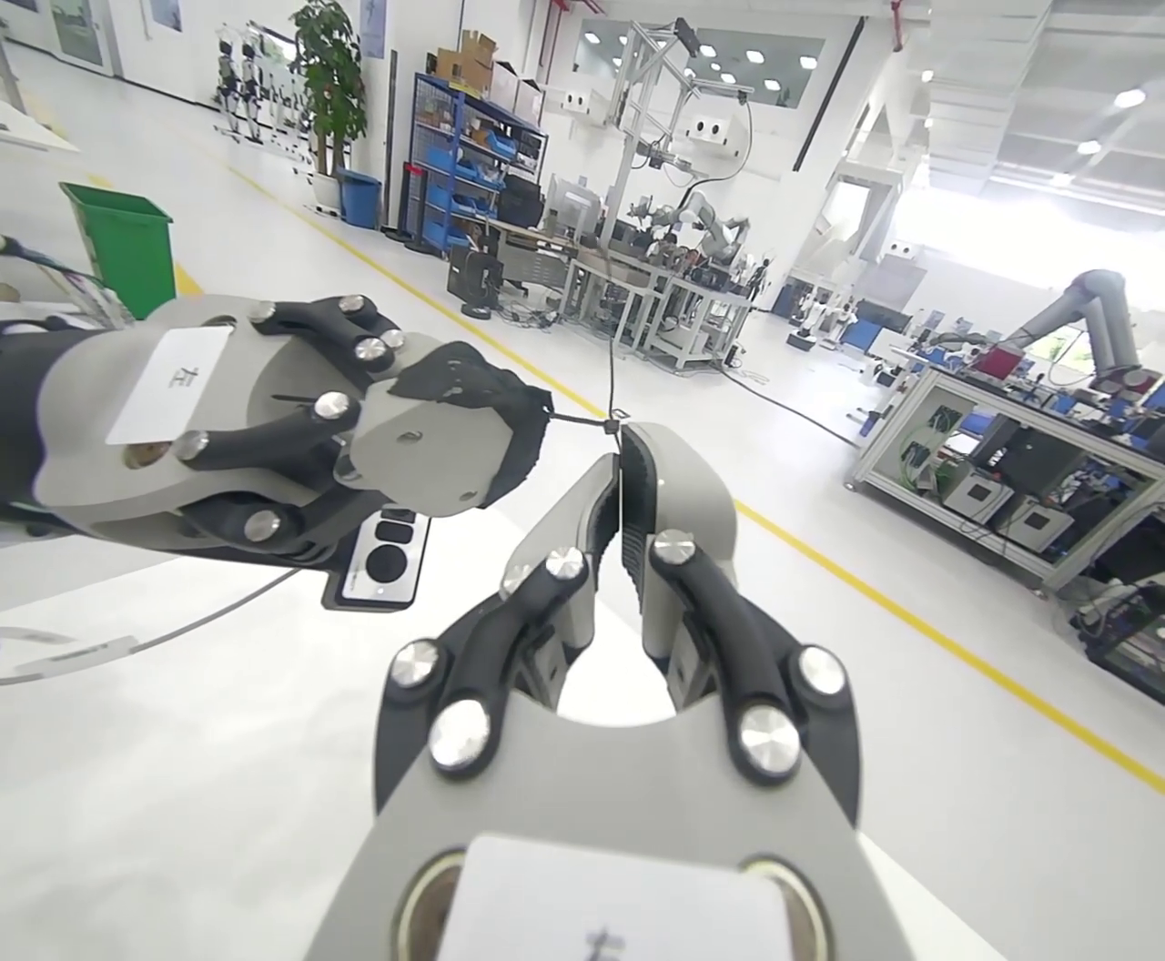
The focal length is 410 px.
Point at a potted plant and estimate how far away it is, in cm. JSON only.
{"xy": [325, 41], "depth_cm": 365.6}
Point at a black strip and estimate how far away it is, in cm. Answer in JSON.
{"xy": [859, 28], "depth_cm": 449.1}
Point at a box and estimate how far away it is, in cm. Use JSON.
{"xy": [528, 105], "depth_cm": 430.1}
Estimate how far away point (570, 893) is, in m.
0.044
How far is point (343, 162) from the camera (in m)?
4.192
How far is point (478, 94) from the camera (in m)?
3.845
